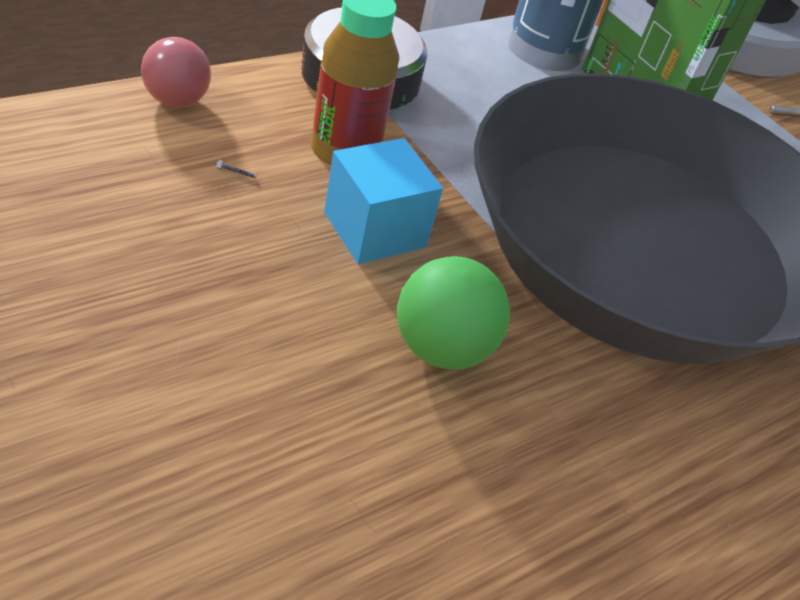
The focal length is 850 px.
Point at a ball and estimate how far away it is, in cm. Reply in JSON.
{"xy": [176, 72], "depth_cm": 51.5}
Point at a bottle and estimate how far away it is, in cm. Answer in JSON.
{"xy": [356, 78], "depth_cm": 48.6}
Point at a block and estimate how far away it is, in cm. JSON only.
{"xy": [381, 199], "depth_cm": 45.1}
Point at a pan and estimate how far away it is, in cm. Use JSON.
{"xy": [646, 215], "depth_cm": 55.2}
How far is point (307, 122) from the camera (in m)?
0.560
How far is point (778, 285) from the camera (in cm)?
52.8
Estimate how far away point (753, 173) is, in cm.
57.4
